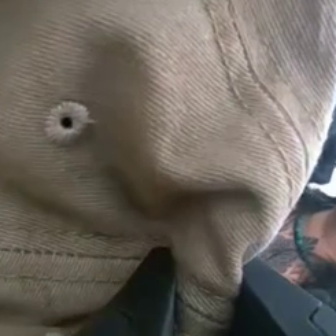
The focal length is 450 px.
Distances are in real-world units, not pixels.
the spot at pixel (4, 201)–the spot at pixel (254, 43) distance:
0.07 m
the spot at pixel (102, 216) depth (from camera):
0.10 m
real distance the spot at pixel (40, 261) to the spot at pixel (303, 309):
0.06 m
